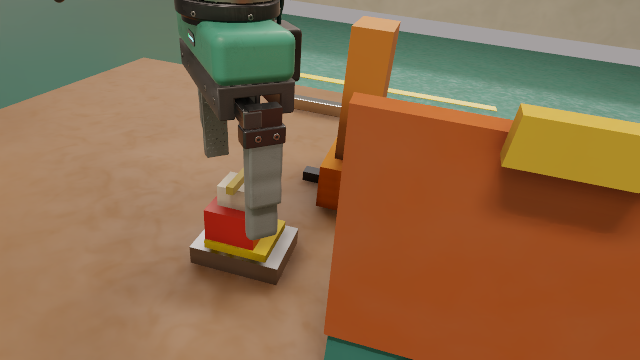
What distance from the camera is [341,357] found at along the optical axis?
0.782 ft

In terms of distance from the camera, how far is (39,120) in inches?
22.75

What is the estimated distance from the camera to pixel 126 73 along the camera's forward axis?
0.78m

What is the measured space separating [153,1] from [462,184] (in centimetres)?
145.5

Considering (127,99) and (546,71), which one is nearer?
(127,99)

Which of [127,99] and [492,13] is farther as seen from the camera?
[492,13]

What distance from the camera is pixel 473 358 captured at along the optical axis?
20.4 cm

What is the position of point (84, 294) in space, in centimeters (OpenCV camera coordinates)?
(-18.5, 9.0, 32.4)

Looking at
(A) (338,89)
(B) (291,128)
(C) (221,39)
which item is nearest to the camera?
(C) (221,39)

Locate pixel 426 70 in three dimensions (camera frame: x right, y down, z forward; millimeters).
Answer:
(996, -1024, 3869)

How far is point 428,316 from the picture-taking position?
19.3 cm

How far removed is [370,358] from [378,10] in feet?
23.57

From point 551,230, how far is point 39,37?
1.16m

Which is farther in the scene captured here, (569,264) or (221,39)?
(221,39)

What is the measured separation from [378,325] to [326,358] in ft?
0.17

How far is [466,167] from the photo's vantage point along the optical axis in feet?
0.45

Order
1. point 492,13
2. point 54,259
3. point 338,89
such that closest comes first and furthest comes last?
point 54,259 → point 338,89 → point 492,13

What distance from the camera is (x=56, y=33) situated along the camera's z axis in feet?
3.32

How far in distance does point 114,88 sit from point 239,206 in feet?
1.64

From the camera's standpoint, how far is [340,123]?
43.5cm

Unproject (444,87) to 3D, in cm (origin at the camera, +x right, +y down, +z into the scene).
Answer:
(103.8, -77.1, 344.7)

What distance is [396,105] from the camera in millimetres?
135
